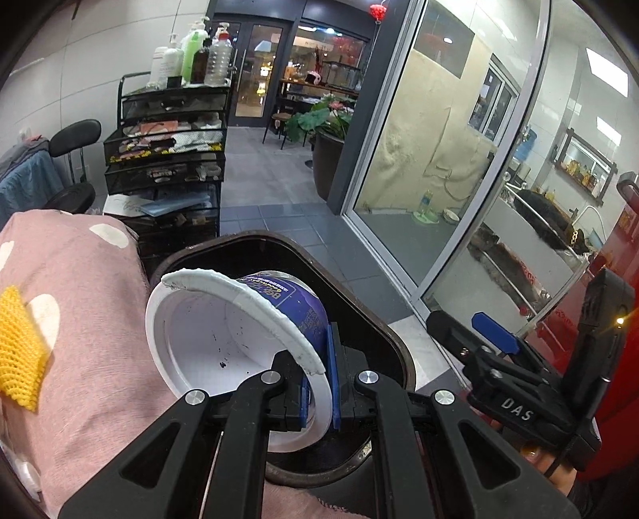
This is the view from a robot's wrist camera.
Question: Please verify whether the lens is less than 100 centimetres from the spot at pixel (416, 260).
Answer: no

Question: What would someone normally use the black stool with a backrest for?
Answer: It's for sitting on.

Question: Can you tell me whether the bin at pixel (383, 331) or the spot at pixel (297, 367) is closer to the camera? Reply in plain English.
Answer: The spot at pixel (297, 367) is in front.

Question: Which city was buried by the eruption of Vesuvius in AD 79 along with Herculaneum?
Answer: Pompeii

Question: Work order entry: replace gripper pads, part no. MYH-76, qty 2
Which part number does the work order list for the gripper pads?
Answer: MYH-76

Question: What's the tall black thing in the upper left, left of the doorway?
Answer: It's a multi-tier black shelf unit or trolley loaded with bottles and supplies.

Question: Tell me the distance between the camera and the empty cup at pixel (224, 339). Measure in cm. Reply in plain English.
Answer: Maybe 12.5 centimetres.

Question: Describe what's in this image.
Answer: A black gripper holds a white-and-blue paper cup over a dark bin in a tiled room, with a shelf of bottles, a pink spotted cloth and a glass door around it.

